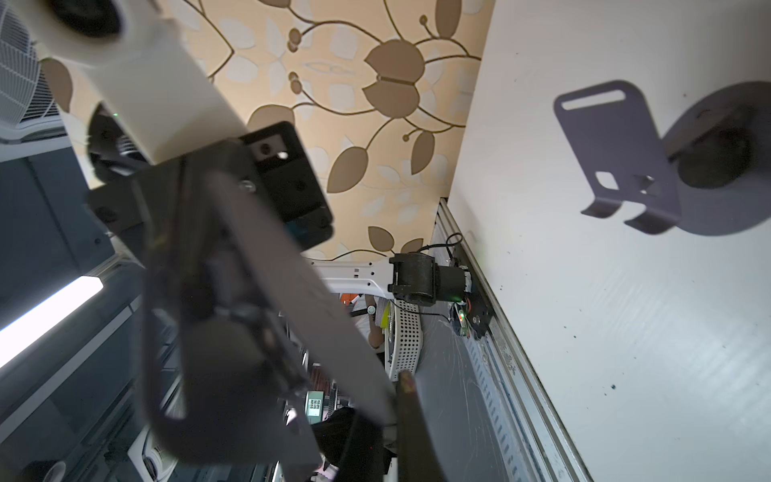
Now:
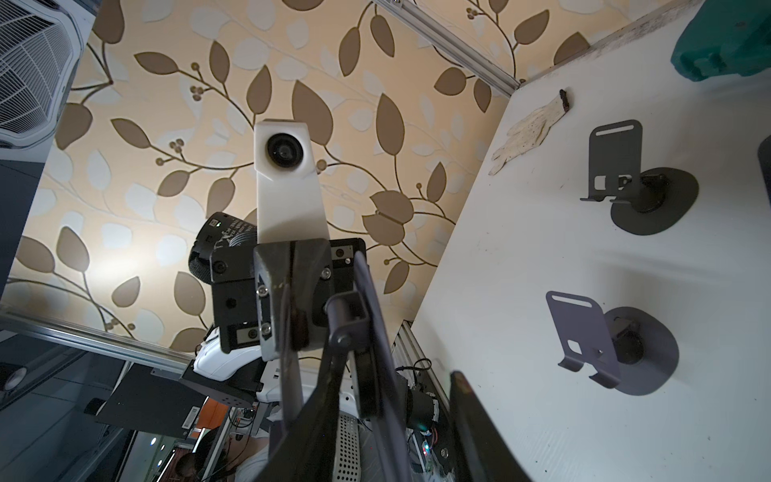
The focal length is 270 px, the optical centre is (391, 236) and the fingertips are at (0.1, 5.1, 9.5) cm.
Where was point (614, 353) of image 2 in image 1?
[675, 176]
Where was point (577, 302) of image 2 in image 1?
[600, 99]
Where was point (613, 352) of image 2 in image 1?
[673, 175]
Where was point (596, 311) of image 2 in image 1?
[635, 105]
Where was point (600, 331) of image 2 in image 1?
[645, 142]
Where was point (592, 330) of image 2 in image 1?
[632, 144]
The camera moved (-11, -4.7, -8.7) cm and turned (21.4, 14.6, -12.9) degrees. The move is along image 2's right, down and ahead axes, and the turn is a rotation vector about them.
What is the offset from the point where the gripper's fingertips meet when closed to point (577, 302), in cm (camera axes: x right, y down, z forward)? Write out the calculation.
Match in image 1: (600, 99)
Lens distortion: small
Corrected for the turn = (600, 99) rotated by (-21.4, -14.6, 12.9) degrees = (505, 252)
Disparity in x = 505 − 577 = -72 px
Pixels from centre = 505 − 391 = 114 px
Depth = (focal length × move right − pixels from centre × move ahead) ÷ disparity = (270 × (-11) − 114 × (-8.7)) ÷ (-72) = (-2970 − (-991.8)) ÷ (-72) = -1978.2 ÷ (-72) = 27.5 cm
Right of the camera ≈ 18.9 cm
Down from the camera ≈ 6.3 cm
Offset = (right, down, depth) − fingertips = (18.9, 6.3, 27.5) − (0.1, 5.1, 9.5) = (18.8, 1.2, 18.0) cm
Is that point where the fingertips would close? no
